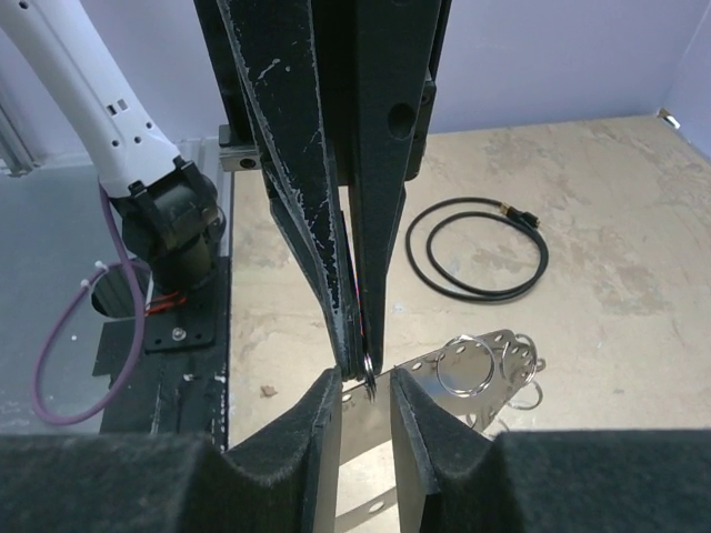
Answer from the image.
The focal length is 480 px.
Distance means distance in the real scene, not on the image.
Distance, the spot at pixel (469, 268) to the spot at pixel (504, 259)? A rough figure will do. Spell it out. Answer: Five centimetres
Are the camera and the spot at pixel (531, 87) separated by more than 200 centimetres? (yes/no) Answer: No
The spot at pixel (57, 250) vs the spot at pixel (460, 317): how much deeper into the scene is the first? A rough figure will do. Spell it out. Answer: Eight centimetres
For my depth test, please say which of the spot at pixel (469, 268) and the spot at pixel (234, 495) is the farther object. Answer: The spot at pixel (469, 268)
The spot at pixel (504, 259) is less than 92 centimetres from camera, true? (yes/no) Answer: Yes
Please tell me the depth of the spot at pixel (104, 231) as seen from the camera. A rough figure will do. Spell it out. Answer: Sixty-two centimetres
